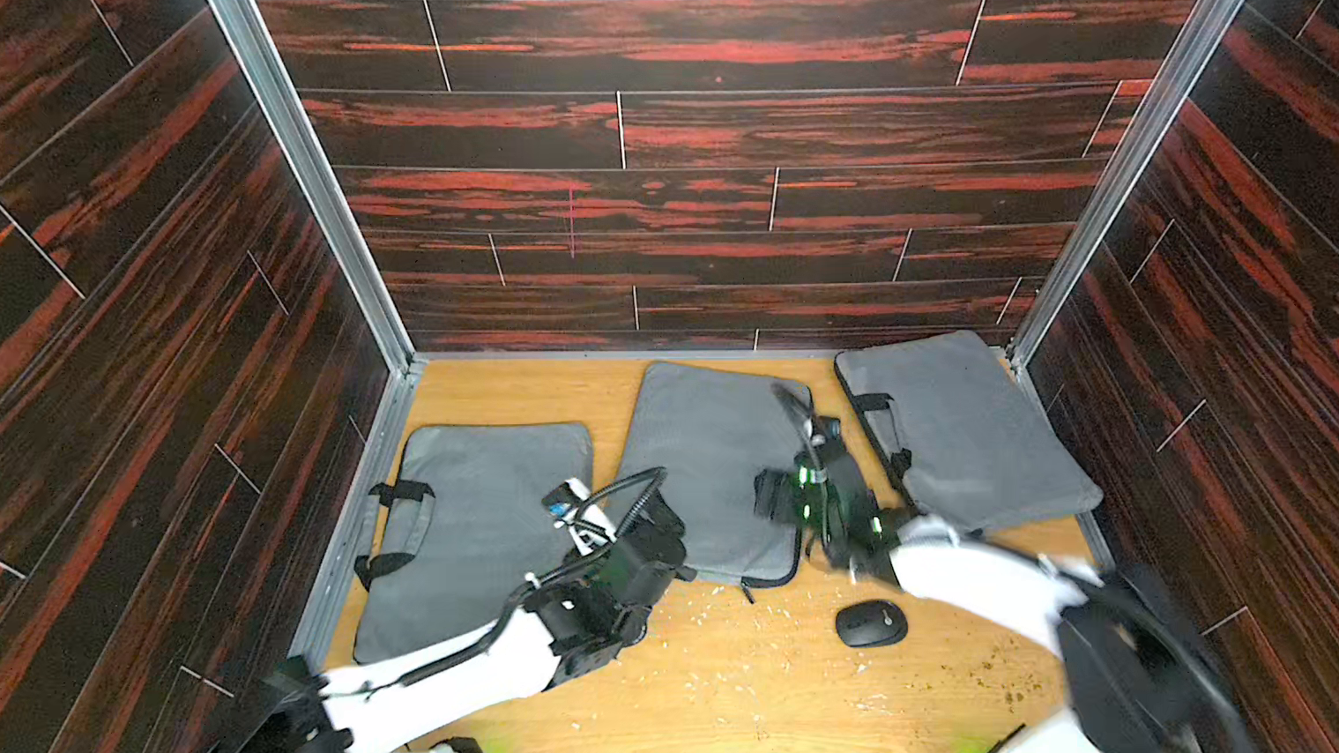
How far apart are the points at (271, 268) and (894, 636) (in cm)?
97.4
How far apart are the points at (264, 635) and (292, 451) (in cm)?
24.9
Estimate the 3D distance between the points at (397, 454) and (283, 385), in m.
0.215
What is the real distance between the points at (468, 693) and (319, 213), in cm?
81.4
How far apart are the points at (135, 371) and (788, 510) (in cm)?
72.2
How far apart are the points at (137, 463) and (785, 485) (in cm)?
69.9
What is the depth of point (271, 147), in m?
0.882
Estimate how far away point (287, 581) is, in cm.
91.3
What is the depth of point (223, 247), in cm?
78.5
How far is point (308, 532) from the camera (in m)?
0.962
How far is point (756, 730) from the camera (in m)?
0.814
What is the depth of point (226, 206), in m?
0.792
